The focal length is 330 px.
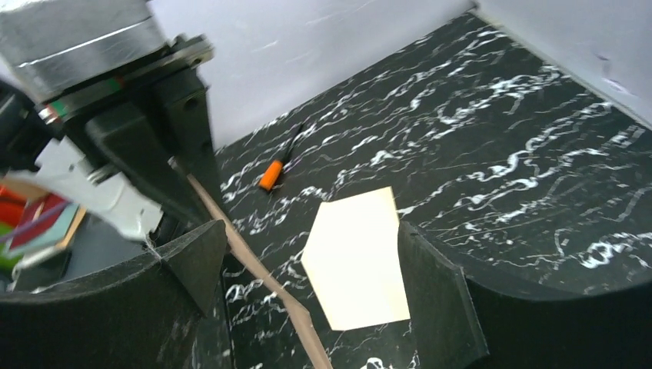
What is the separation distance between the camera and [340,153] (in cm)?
66.5

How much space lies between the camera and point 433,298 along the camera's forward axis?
100 millimetres

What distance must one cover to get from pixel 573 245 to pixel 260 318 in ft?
1.519

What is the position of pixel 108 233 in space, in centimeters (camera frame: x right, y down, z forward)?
(-53.3, 11.1, 80.5)

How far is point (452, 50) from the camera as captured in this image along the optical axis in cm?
70.3

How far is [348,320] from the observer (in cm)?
48.3

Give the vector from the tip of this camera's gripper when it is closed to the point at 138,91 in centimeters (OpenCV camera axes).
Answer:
(-7.7, -6.1, 0.0)

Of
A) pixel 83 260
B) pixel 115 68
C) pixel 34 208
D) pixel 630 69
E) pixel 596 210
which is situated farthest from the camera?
pixel 34 208

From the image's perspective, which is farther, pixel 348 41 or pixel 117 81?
pixel 348 41

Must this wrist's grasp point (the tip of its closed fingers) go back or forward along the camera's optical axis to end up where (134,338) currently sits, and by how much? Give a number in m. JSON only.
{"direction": "back", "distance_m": 0.072}

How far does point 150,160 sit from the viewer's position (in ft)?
0.541

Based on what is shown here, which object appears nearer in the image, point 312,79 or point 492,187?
point 492,187

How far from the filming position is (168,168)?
176 mm

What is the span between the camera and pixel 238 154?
781 millimetres

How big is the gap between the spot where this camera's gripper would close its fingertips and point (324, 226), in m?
0.438

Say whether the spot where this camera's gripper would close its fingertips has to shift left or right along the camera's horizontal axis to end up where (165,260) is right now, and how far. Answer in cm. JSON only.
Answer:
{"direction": "left", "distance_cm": 3.8}

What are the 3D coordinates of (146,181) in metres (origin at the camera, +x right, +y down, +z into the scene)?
(-0.093, -0.003, 0.171)

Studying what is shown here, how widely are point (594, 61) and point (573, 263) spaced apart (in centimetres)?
34.5

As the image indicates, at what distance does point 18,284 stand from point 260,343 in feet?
2.384

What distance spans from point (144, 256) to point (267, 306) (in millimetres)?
481

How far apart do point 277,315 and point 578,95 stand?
0.605 meters

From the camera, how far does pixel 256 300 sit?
0.558 metres

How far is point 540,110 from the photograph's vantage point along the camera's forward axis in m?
0.551

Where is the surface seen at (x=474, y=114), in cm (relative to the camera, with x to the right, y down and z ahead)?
(26.6, -13.1, 59.5)

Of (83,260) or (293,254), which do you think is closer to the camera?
(293,254)

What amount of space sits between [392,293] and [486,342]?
43.4 centimetres

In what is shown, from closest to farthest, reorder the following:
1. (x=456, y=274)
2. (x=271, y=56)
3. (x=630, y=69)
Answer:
(x=456, y=274)
(x=630, y=69)
(x=271, y=56)
